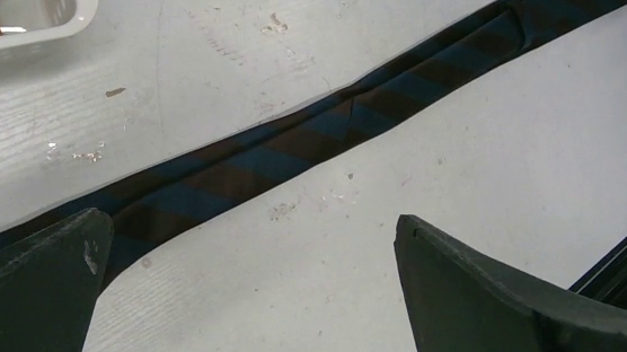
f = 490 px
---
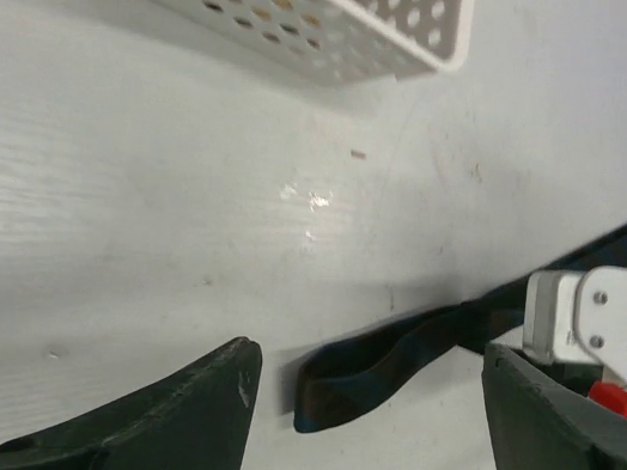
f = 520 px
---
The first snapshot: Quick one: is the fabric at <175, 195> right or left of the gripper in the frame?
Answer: Left
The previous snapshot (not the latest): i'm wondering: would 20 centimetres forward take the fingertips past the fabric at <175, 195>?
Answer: Yes
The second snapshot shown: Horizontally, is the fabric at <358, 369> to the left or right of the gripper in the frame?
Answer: Left
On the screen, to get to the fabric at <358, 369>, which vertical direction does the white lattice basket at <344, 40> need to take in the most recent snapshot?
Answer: Down
